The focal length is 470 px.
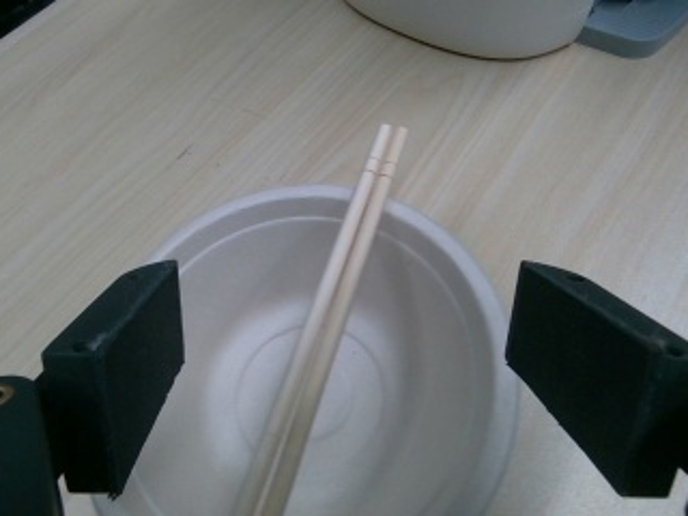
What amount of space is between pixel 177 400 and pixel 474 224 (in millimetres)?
144

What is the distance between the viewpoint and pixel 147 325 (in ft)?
0.256

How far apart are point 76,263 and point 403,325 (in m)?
0.168

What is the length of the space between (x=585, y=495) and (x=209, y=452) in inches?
4.99

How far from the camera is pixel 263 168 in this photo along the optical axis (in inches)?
9.69

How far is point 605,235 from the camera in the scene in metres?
0.202

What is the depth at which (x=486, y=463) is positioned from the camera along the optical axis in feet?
0.394

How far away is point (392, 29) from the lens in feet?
0.966

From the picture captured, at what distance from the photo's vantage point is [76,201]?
0.251 meters

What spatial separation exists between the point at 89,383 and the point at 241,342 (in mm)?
129

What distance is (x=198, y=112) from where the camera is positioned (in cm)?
27.9

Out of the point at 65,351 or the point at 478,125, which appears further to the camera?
the point at 478,125

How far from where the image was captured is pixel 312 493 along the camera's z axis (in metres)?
0.160

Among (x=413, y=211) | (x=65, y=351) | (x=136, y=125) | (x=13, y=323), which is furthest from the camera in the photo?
(x=136, y=125)

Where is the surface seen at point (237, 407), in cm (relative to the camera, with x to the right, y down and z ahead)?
(-4.2, 5.8, 17.9)

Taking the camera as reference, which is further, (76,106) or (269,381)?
(76,106)

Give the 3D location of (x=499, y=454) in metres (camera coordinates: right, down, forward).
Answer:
(0.039, 0.050, 0.121)

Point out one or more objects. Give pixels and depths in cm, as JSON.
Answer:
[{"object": "chopsticks", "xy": [345, 271], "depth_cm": 15.2}, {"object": "bowl", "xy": [420, 323], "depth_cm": 16.7}]
